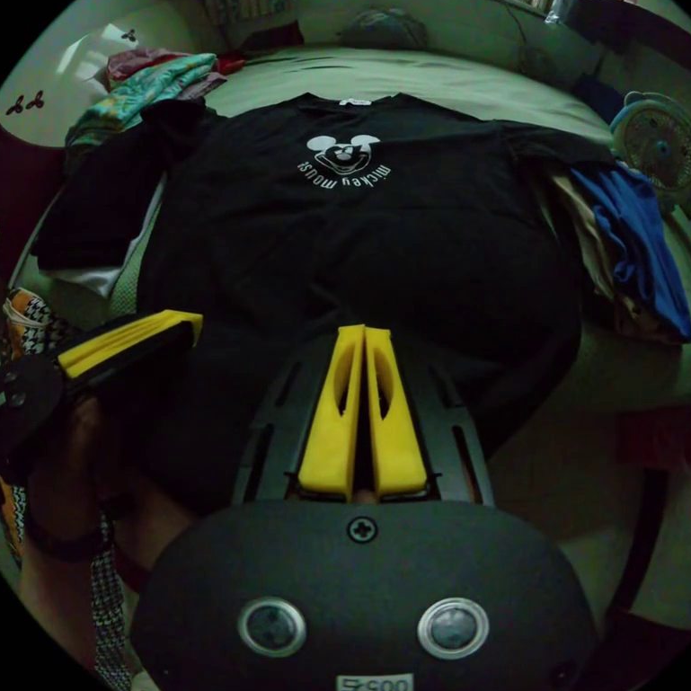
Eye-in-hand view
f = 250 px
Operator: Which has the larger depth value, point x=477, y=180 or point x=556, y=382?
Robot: point x=477, y=180
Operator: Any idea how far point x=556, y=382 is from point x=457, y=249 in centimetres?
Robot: roughly 16.5 cm
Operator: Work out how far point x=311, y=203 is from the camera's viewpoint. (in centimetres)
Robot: roughly 26.7 cm
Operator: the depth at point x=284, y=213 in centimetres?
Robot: roughly 26.6 cm
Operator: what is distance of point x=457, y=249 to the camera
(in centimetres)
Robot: roughly 22.6 cm
